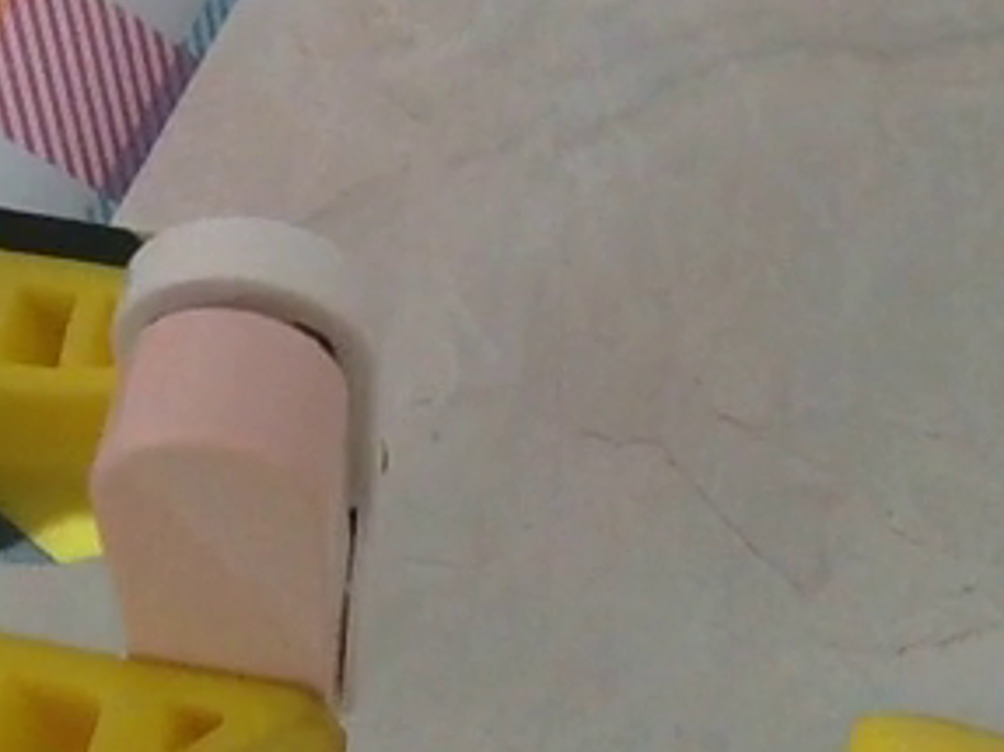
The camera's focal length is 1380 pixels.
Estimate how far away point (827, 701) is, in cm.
29.0
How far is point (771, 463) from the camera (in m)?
0.326
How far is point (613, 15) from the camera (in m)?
0.447
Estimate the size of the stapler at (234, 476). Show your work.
True size ≈ 4.6 cm
Edges: (204, 665), (276, 223)
Apparent size = sqrt((276 - 204)^2 + (665 - 223)^2) = 448 px
